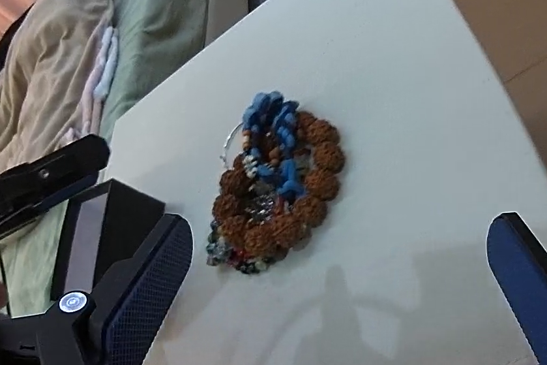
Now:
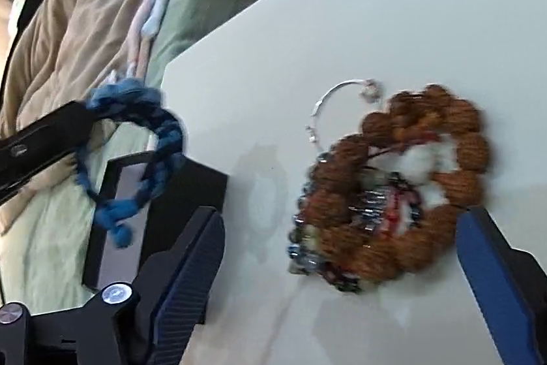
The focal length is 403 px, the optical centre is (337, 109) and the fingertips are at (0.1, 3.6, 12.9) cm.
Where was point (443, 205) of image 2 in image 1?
[305, 195]
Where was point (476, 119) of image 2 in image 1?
[330, 133]
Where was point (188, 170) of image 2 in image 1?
[134, 200]
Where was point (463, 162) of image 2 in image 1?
[318, 163]
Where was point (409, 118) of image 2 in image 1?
[283, 136]
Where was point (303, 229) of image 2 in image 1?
[216, 231]
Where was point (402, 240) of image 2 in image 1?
[276, 222]
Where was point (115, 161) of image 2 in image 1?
[74, 198]
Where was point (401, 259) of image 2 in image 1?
[279, 241]
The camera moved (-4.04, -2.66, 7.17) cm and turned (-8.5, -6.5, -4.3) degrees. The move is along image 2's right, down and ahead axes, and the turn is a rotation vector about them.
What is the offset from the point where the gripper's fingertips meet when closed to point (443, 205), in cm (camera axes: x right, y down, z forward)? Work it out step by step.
Match in image 1: (305, 195)
Lens distortion: small
With the camera's turn undone = (305, 195) rotated by (8.5, 6.5, 4.3) degrees = (347, 133)
Disparity in x = 347 - 443 = -96 px
Pixels from centre = 347 - 337 = 10 px
Depth = (focal length * move right - pixels from centre * move ahead) / disparity = (403 * (-4.04) - 10 * 7.17) / (-96) = (-1628.12 - 71.7) / (-96) = -1699.82 / (-96) = 17.7 cm
Right of the camera: about 4.9 cm
Down from the camera: about 4.4 cm
Offset = (right, down, depth) - fingertips = (4.9, 4.4, 17.7) - (0.1, 3.6, 12.9) = (4.8, 0.8, 4.8) cm
Between the fingers? no
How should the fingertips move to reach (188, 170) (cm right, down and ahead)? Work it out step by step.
Match in image 1: (134, 200)
Lens distortion: too large to triangulate
Estimated depth: about 26.8 cm
Right of the camera: about -10.5 cm
Down from the camera: about 4.3 cm
Offset = (right, down, depth) - fingertips = (-10.5, 4.3, 26.8) - (0.1, 3.6, 12.9) = (-10.6, 0.7, 13.9) cm
Between the fingers? no
